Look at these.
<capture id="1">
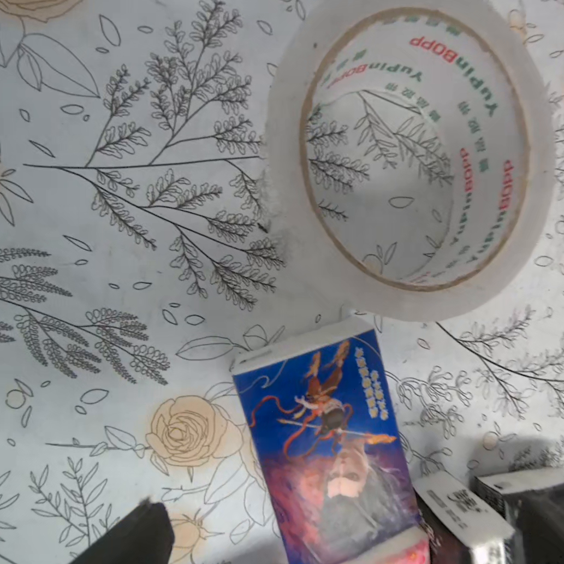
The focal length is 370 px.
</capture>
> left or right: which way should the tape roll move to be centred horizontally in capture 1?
left
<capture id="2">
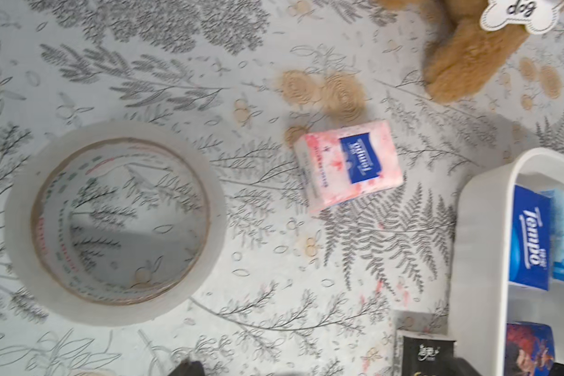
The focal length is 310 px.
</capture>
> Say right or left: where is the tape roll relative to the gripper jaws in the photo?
left
